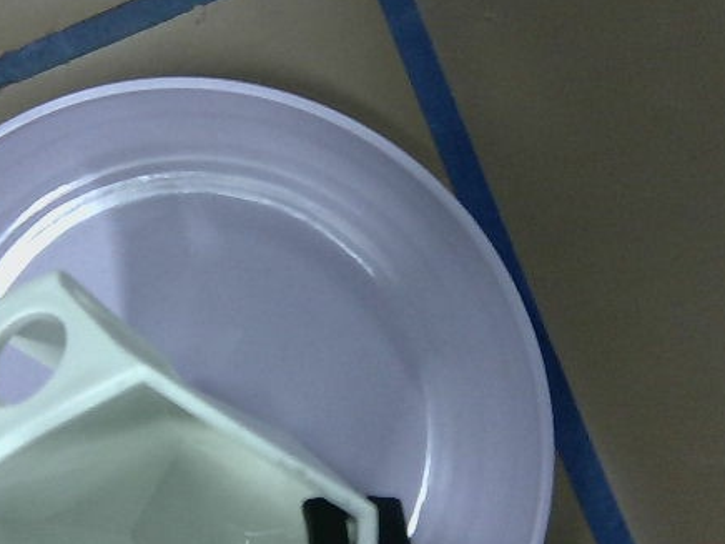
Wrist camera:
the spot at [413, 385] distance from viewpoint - 8.8 in.
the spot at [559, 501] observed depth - 9.1 in.
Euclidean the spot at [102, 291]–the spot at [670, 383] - 6.6 in.
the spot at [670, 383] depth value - 9.1 in.
